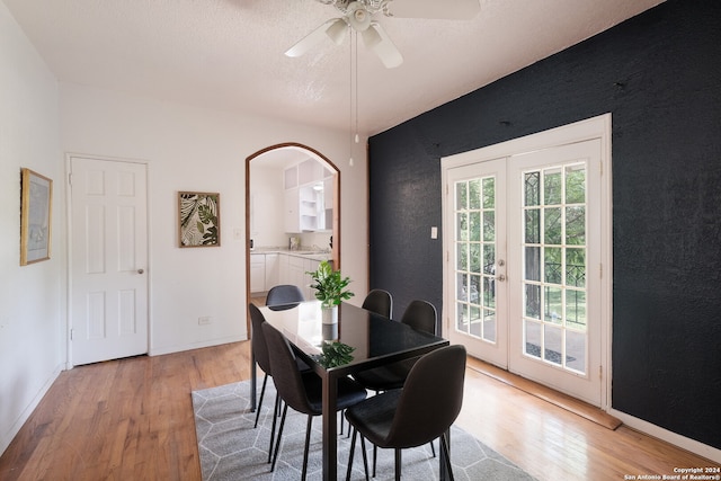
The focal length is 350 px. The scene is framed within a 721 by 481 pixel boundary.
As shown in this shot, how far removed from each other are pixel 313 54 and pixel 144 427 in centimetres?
294

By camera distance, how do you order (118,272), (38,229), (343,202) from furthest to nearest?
(343,202), (118,272), (38,229)

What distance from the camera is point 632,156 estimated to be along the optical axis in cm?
233

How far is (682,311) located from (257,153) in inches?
161

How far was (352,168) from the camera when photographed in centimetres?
494

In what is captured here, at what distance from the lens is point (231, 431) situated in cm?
228

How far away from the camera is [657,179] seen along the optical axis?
2.21 metres

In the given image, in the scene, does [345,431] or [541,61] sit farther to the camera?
[541,61]

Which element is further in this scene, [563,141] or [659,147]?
[563,141]

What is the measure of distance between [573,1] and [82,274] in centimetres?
453

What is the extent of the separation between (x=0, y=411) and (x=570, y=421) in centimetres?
359

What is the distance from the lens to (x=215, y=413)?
2502mm

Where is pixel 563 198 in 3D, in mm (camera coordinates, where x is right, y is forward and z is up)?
(1587, 2752, 325)

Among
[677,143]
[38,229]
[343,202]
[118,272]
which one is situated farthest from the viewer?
[343,202]

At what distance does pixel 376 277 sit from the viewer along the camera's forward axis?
496 centimetres

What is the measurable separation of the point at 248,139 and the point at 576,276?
363 cm

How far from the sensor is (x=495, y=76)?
3156mm

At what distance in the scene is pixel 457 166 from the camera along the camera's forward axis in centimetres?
367

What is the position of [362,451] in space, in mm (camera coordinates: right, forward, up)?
(9, 1921, -1148)

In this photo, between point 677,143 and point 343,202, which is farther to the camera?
point 343,202

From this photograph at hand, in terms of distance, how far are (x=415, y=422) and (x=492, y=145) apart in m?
2.68

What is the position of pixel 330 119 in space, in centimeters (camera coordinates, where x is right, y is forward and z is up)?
(-37, 435, 149)

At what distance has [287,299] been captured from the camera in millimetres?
3033
